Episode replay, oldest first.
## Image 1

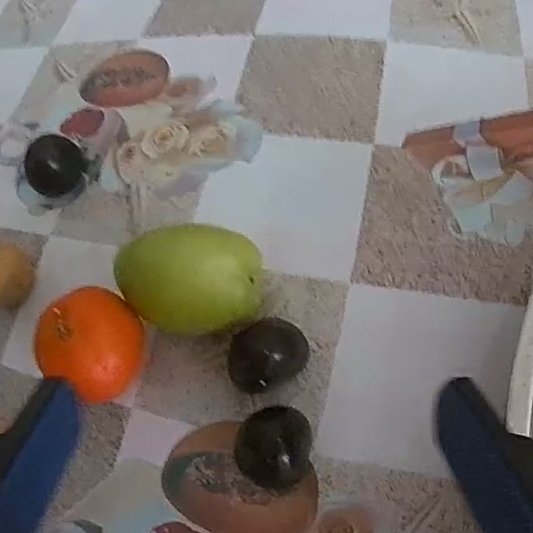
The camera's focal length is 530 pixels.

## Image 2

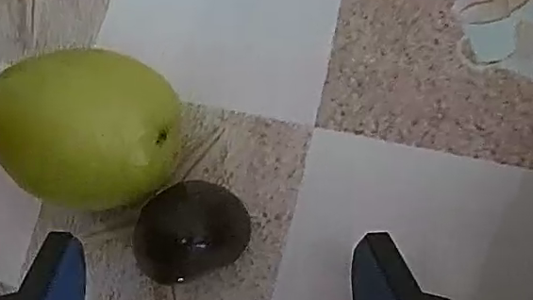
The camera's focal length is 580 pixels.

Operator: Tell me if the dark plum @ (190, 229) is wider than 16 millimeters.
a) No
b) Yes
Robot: b
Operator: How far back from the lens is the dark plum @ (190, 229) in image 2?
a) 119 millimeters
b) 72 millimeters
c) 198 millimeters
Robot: a
